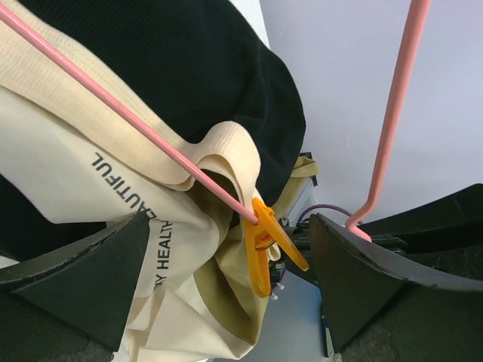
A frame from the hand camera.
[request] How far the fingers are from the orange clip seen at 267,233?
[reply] ~22 millimeters
